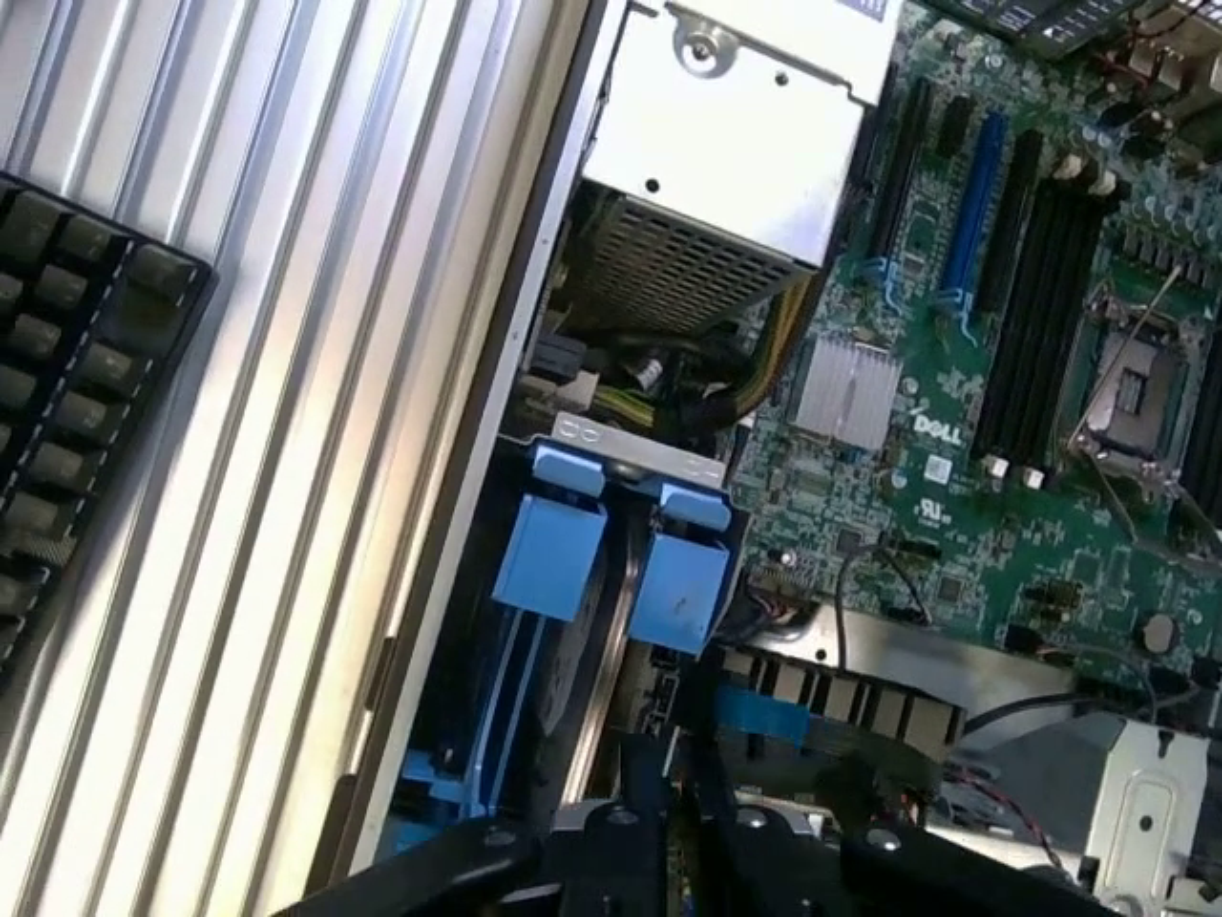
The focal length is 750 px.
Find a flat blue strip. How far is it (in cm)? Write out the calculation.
Pixel: (774, 713)
Opposite edges: (716, 703), (808, 728)
Span in the image = √((808 − 716)² + (728 − 703)²) = 95 px
Actual span ≈ 3.2 cm
Depth = focal length × actual span / span in the image = 750 × 3.2 / 95 = 25.3 cm
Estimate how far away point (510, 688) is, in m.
0.208
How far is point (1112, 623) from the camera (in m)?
0.372
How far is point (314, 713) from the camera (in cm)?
31.9
